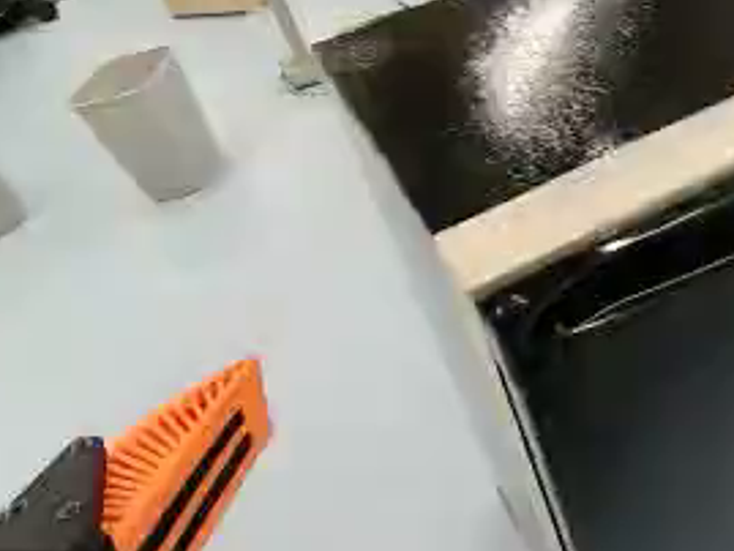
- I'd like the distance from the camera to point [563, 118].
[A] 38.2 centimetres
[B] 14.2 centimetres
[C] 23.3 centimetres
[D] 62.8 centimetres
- [A]
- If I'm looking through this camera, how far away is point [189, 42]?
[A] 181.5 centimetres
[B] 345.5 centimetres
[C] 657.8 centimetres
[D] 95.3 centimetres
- [B]
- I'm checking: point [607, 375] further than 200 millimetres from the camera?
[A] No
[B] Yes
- [B]
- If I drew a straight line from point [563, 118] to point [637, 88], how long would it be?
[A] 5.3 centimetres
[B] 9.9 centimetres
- [A]
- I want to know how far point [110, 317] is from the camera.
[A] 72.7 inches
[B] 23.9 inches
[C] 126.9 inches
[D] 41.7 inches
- [A]
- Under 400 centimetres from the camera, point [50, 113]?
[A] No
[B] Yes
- [B]
